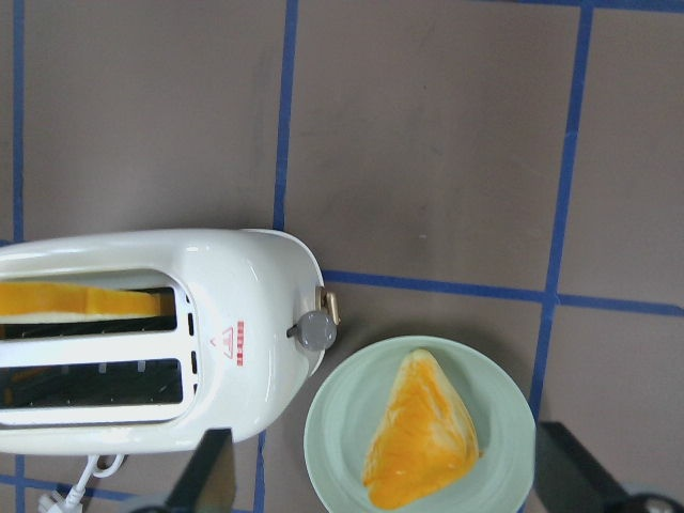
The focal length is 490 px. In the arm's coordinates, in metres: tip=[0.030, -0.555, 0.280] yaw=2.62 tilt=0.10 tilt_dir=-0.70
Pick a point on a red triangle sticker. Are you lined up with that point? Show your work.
Red triangle sticker: at (236, 342)
Going straight down, the gripper lands at: (390, 298)
Error right in the image ≈ -0.084 m
Error up in the image ≈ 0.002 m
Image right, in the arm's axes = (cos(yaw), sin(yaw)) = (cos(2.62), sin(2.62)) = (-0.867, 0.498)
Image up, in the arm's axes = (-sin(yaw), cos(yaw)) = (-0.498, -0.867)
Move = error right × image right + error up × image up = -0.084 × (-0.867, 0.498) + 0.002 × (-0.498, -0.867) = (0.072, -0.044) m
Goal = tip + move = (0.030, -0.555) + (0.072, -0.044) = (0.102, -0.599) m
Length of the move = √(0.072² + (-0.044)²) = 0.084 m
Lined up (within 0.02 m)? 0.084 ≥ 0.02, so no
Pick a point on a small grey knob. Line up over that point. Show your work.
Small grey knob: at (315, 331)
Going straight down, the gripper lands at: (390, 298)
Error right in the image ≈ -0.043 m
Error up in the image ≈ 0.004 m
Image right, in the arm's axes = (cos(yaw), sin(yaw)) = (cos(2.62), sin(2.62)) = (-0.867, 0.498)
Image up, in the arm's axes = (-sin(yaw), cos(yaw)) = (-0.498, -0.867)
Move = error right × image right + error up × image up = -0.043 × (-0.867, 0.498) + 0.004 × (-0.498, -0.867) = (0.035, -0.025) m
Goal = tip + move = (0.030, -0.555) + (0.035, -0.025) = (0.065, -0.580) m
Length of the move = √(0.035² + (-0.025)²) = 0.043 m
Lined up before the move (within 0.02 m)? 0.043 ≥ 0.02, so no
